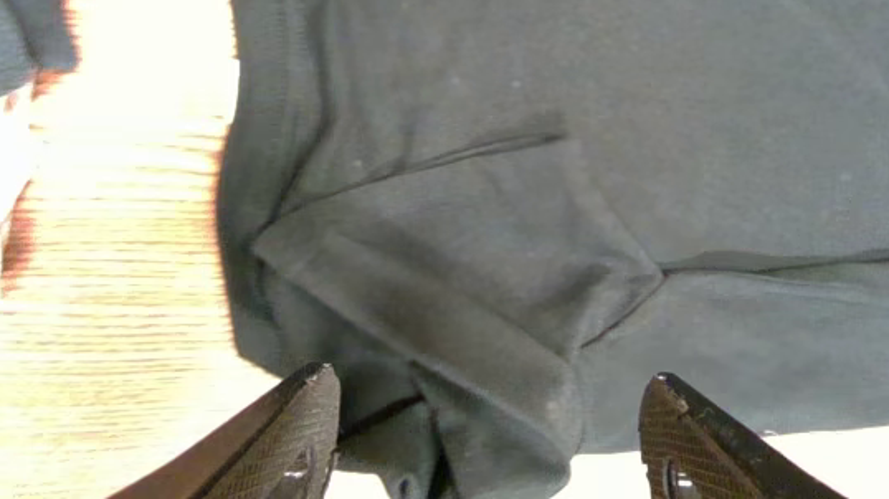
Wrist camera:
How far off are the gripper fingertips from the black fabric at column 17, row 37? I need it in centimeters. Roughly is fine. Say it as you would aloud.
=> Nineteen centimetres
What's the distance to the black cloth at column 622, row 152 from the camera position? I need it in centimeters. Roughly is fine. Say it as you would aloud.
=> Twenty-six centimetres
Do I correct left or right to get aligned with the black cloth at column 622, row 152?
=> Right
